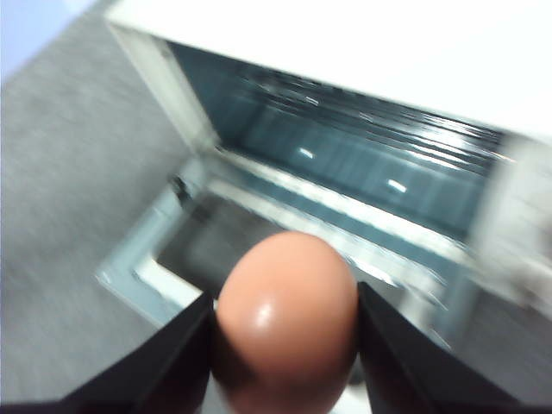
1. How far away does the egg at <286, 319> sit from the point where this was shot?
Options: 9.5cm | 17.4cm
9.5cm
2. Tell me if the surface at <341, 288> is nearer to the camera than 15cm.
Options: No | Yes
Yes
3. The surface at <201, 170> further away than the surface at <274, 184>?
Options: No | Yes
Yes
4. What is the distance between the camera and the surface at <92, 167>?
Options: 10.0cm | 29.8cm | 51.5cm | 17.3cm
51.5cm
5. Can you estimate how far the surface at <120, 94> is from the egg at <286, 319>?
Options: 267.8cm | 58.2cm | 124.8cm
58.2cm
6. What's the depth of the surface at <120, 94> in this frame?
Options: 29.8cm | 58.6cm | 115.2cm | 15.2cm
58.6cm
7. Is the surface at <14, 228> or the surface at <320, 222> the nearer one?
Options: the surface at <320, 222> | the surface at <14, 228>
the surface at <320, 222>
